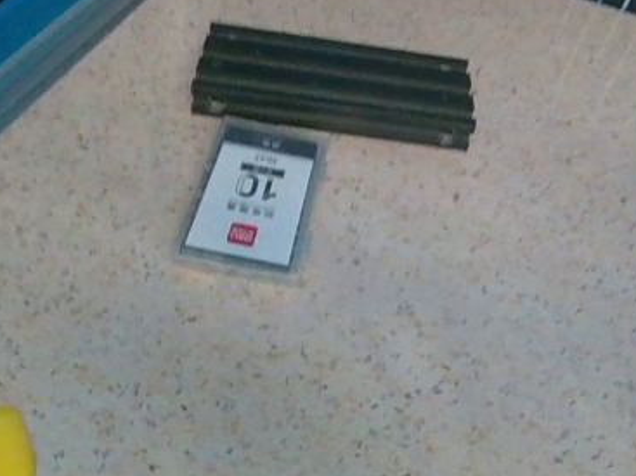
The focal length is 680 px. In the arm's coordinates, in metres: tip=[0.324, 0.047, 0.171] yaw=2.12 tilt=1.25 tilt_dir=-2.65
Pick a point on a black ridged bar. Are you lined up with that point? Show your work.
Black ridged bar: at (333, 87)
Going straight down, the gripper lands: below the image
Offset right in the image: about 0.004 m
Offset up in the image: about 0.256 m
Image right, in the arm's axes = (cos(yaw), sin(yaw)) = (cos(2.12), sin(2.12)) = (-0.522, 0.853)
Image up, in the arm's axes = (-sin(yaw), cos(yaw)) = (-0.853, -0.522)
Move = offset right * image right + offset up * image up = 0.004 * (-0.522, 0.853) + 0.256 * (-0.853, -0.522) = (-0.220, -0.130) m
New position = tip + move = (0.324, 0.047) + (-0.220, -0.130) = (0.104, -0.083) m
Distance to move = sqrt((-0.220)^2 + (-0.130)^2) = 0.256 m
Lined up (within 0.02 m)? 0.256 >= 0.02, so no
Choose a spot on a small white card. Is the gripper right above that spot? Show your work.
Small white card: at (253, 201)
Going straight down, the gripper lands: below the image
Offset right in the image: about -0.028 m
Offset up in the image: about 0.175 m
Image right, in the arm's axes = (cos(yaw), sin(yaw)) = (cos(2.12), sin(2.12)) = (-0.522, 0.853)
Image up, in the arm's axes = (-sin(yaw), cos(yaw)) = (-0.853, -0.522)
Move = offset right * image right + offset up * image up = -0.028 * (-0.522, 0.853) + 0.175 * (-0.853, -0.522) = (-0.135, -0.115) m
New position = tip + move = (0.324, 0.047) + (-0.135, -0.115) = (0.189, -0.068) m
Distance to move = sqrt((-0.135)^2 + (-0.115)^2) = 0.177 m
Lined up (within 0.02 m)? 0.177 >= 0.02, so no
